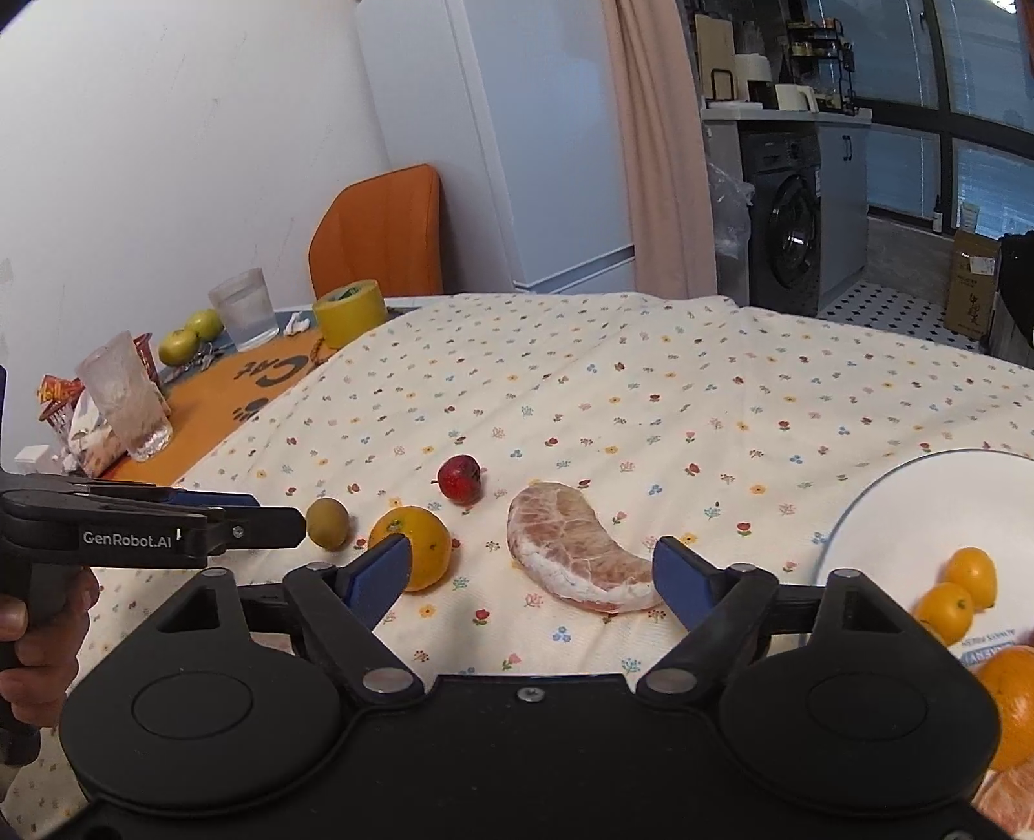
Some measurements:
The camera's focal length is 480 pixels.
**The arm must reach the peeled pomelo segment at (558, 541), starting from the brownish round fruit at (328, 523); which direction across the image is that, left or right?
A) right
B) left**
A

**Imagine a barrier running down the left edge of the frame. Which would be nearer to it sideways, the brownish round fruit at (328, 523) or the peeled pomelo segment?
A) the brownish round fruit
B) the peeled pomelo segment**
A

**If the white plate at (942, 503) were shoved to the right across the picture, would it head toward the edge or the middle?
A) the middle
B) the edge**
B

